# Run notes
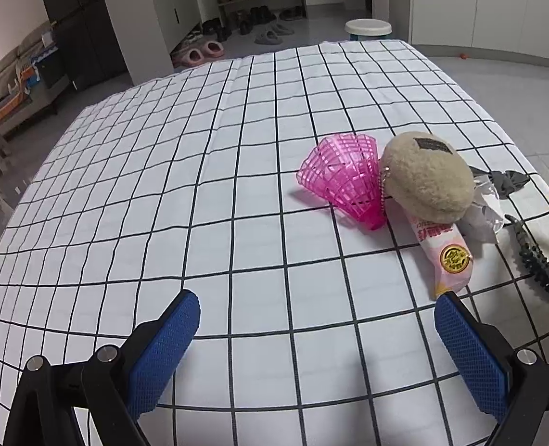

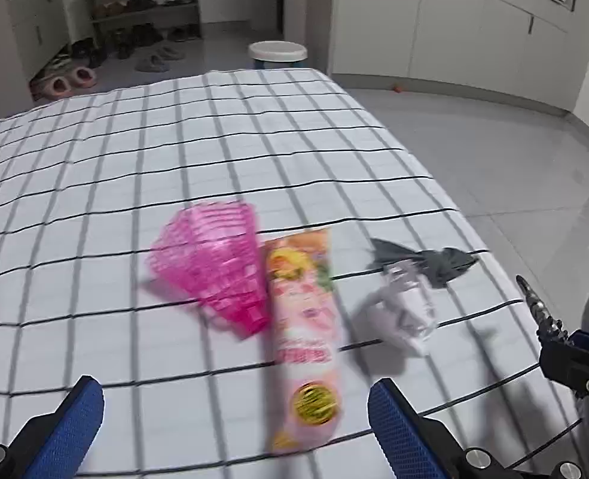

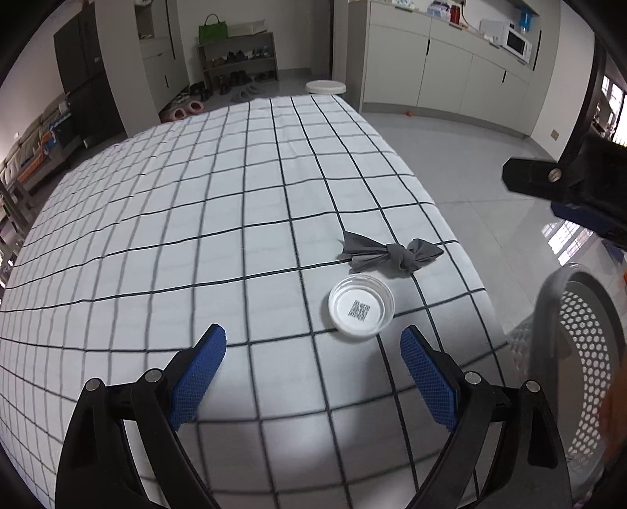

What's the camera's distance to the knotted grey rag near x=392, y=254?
about 0.152 m
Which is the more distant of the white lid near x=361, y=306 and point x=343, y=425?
the white lid near x=361, y=306
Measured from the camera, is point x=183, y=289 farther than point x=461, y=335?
yes
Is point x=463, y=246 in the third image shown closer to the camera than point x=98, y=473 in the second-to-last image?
no
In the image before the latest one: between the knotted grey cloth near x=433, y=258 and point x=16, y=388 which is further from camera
the knotted grey cloth near x=433, y=258
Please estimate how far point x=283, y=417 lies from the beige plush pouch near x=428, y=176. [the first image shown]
about 0.161 m
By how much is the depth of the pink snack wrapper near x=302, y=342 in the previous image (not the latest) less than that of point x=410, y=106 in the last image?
1.160 m
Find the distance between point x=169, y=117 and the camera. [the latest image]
about 1.443 m
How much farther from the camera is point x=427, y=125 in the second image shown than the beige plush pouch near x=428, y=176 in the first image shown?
1.310 m
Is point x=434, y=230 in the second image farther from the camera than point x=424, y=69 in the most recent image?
no
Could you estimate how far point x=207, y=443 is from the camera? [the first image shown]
about 0.134 m
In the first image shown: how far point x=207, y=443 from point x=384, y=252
about 0.169 m
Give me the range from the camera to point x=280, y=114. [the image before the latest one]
about 0.384 m
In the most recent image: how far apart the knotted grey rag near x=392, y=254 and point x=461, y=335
about 0.074 m
